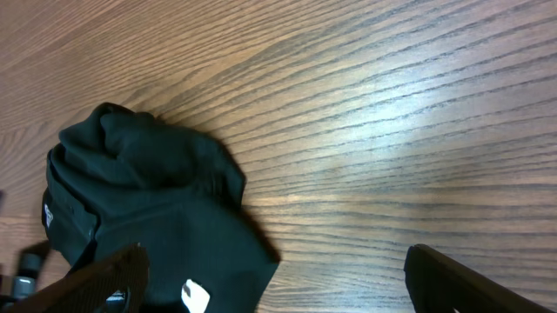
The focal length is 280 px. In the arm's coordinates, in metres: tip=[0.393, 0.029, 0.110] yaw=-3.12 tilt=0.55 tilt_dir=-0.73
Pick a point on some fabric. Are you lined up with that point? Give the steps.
Fabric: pixel (145, 179)
Spot straight below the gripper: (344, 194)
Error right in the image ≈ -0.142 m
Error up in the image ≈ 0.008 m
Image right, in the arm's axes = (cos(yaw), sin(yaw)) = (cos(-3.12), sin(-3.12)) = (-1.000, -0.022)
Image up, in the arm's axes = (-sin(yaw), cos(yaw)) = (0.022, -1.000)
Move = error right × image right + error up × image up = -0.142 × (-1.000, -0.022) + 0.008 × (0.022, -1.000) = (0.142, -0.005) m
Goal = tip + move = (0.393, 0.029) + (0.142, -0.005) = (0.535, 0.024) m
Distance to move = √(0.142² + (-0.005)²) = 0.142 m
Lined up (within 0.02 m)? 0.142 ≥ 0.02, so no
